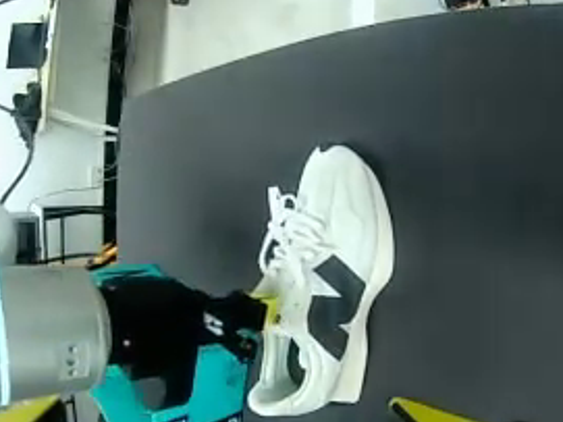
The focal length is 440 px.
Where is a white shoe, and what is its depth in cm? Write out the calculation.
Location: (327, 252)
Edges: (262, 276), (382, 290)
Span in pixels = sqrt((382 - 262)^2 + (290 - 276)^2) = 121 px
True span ≈ 12.3 cm
Depth = focal length * true span / span in pixels = 440 * 12.3 / 121 = 44.7 cm
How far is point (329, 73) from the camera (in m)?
0.48
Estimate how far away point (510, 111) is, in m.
0.29
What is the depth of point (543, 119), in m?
0.27
